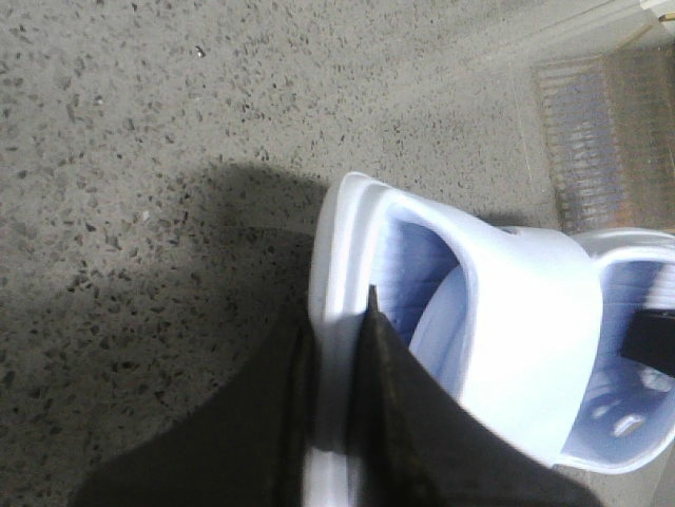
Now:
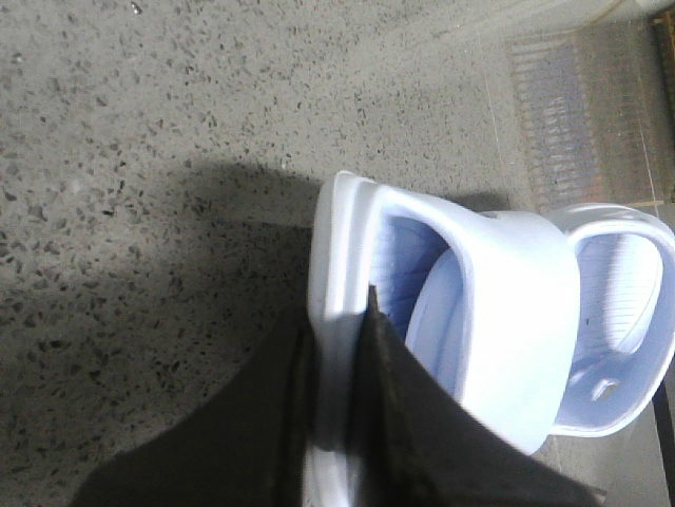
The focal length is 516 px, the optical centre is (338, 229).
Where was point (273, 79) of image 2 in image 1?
[319, 114]
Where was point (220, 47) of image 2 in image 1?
[273, 85]
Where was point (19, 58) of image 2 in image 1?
[99, 102]
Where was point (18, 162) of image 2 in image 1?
[97, 197]
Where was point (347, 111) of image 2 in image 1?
[387, 143]
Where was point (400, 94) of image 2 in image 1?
[436, 125]
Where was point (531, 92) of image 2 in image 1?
[557, 117]
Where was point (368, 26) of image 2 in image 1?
[406, 62]
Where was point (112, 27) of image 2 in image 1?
[179, 71]
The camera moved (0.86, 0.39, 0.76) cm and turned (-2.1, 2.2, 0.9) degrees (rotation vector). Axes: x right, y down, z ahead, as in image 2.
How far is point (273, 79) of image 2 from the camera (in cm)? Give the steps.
In image 1: (319, 114)
Lens distortion: small
Without the rotation = (319, 114) rotated by (2.1, -2.2, -0.9) degrees = (297, 94)
Parallax in x = 297 - 273 = 24 px
Pixels from centre = 297 - 338 = -41 px
Depth = (focal length × move right - pixels from centre × move ahead) / parallax = (516 × 0.86 - (-41) × 0.76) / 24 = (443.76 - (-31.16)) / 24 = 474.92 / 24 = 19.8 cm
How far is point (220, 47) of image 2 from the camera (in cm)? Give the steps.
In image 1: (273, 85)
Lens distortion: small
Without the rotation = (273, 85) rotated by (2.1, -2.2, -0.9) degrees = (249, 65)
Parallax in x = 249 - 220 = 29 px
Pixels from centre = 249 - 338 = -89 px
Depth = (focal length × move right - pixels from centre × move ahead) / parallax = (516 × 0.86 - (-89) × 0.76) / 29 = (443.76 - (-67.64)) / 29 = 511.4 / 29 = 17.6 cm
